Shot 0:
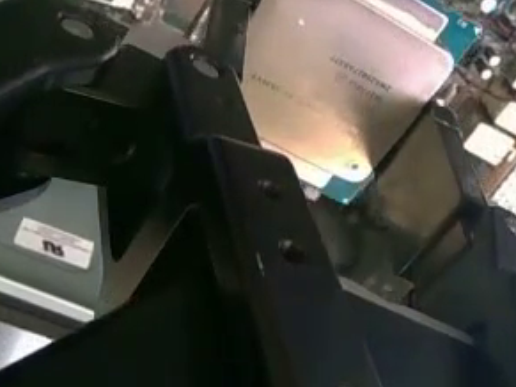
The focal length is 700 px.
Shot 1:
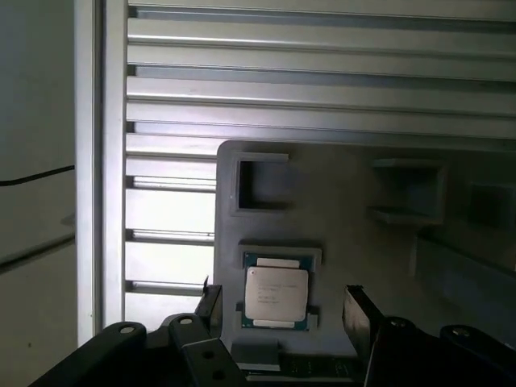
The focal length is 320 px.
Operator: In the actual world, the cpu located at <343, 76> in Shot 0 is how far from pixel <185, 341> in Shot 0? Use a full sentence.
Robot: In the real scene, the cpu located at <343, 76> in Shot 0 and pixel <185, 341> in Shot 0 are separated by 8 centimetres, point to point.
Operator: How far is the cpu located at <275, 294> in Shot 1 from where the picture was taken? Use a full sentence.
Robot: The z-distance from the camera to the cpu located at <275, 294> in Shot 1 is 22 centimetres.
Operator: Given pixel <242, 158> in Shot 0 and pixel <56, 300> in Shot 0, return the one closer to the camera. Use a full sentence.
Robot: Looking at pixel <242, 158> in Shot 0 and pixel <56, 300> in Shot 0, the camera sits closer to pixel <242, 158> in Shot 0.
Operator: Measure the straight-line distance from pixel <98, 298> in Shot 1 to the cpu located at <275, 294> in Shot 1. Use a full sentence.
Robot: Pixel <98, 298> in Shot 1 and the cpu located at <275, 294> in Shot 1 sit about 14 centimetres from each other.
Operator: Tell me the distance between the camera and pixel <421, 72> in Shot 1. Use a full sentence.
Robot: Pixel <421, 72> in Shot 1 appears at a camera distance of 22 centimetres.
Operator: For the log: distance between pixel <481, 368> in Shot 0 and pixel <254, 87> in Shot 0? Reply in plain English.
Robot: Straight-line distance, pixel <481, 368> in Shot 0 to pixel <254, 87> in Shot 0: 7 centimetres.
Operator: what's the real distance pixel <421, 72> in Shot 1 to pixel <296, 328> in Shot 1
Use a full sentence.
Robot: Pixel <421, 72> in Shot 1 and pixel <296, 328> in Shot 1 sit about 20 centimetres from each other.
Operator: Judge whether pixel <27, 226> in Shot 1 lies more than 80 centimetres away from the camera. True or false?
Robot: true
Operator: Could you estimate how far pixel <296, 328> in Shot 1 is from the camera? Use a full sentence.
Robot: Measured from the camera, pixel <296, 328> in Shot 1 is 22 centimetres away.
